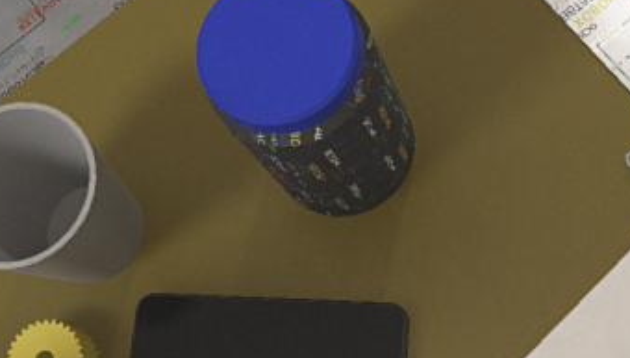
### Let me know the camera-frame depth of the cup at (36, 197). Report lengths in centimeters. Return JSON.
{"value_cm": 61.3}

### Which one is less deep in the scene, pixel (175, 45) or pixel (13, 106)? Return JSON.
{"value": "pixel (13, 106)"}

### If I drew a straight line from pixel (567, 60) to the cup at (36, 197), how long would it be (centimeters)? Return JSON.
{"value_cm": 29.3}

